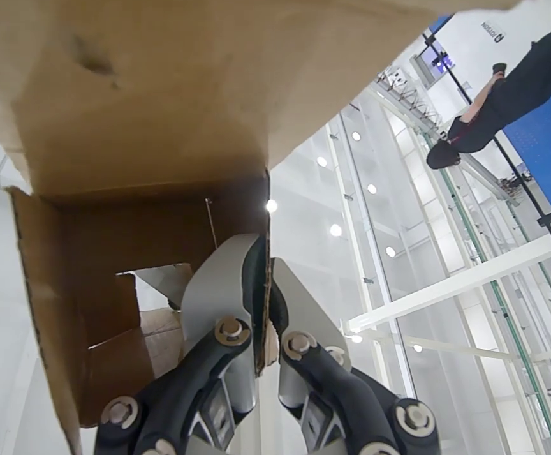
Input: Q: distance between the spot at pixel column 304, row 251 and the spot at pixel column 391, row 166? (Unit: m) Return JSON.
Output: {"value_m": 3.24}
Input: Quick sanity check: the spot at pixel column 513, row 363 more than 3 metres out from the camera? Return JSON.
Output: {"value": true}
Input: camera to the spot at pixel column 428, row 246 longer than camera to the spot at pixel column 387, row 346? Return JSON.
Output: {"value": true}
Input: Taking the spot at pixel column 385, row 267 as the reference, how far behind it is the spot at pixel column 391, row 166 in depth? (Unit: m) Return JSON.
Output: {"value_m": 1.87}
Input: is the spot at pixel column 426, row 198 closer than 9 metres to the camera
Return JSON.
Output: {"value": true}
